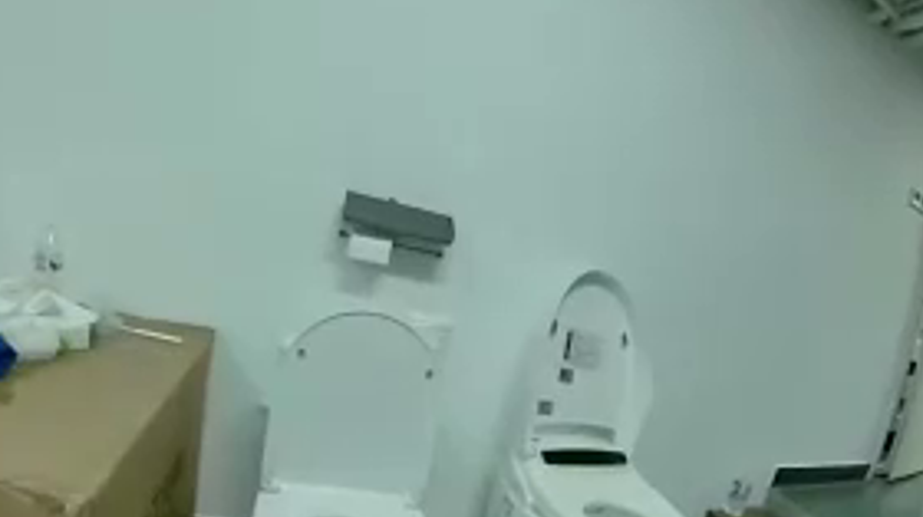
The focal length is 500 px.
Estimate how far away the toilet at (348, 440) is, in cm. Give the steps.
Actual size ~ 35.4 cm
Endpoints: (267, 426), (429, 454)
Size in the image = sqrt((429 - 267)**2 + (454 - 426)**2) = 164 px
Depth = focal length * actual size / size in the image = 500 * 35.4 / 164 = 107.9 cm
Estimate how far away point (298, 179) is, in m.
1.216
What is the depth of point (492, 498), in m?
1.359
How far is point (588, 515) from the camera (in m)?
1.189
